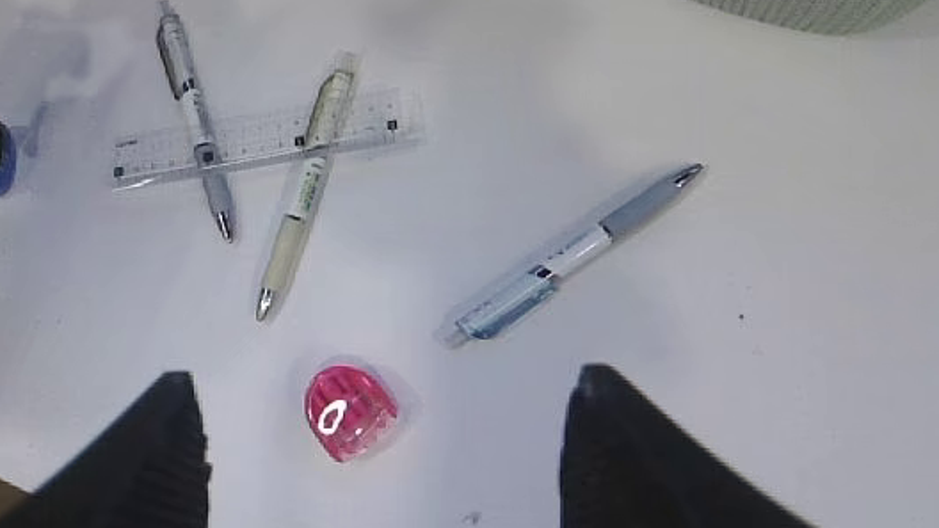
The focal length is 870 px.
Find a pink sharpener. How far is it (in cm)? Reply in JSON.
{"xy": [349, 408], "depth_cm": 40.4}
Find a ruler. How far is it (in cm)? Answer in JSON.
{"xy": [379, 123], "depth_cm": 45.4}
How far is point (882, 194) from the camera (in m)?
0.402
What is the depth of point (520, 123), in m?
0.445
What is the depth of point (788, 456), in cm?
38.1
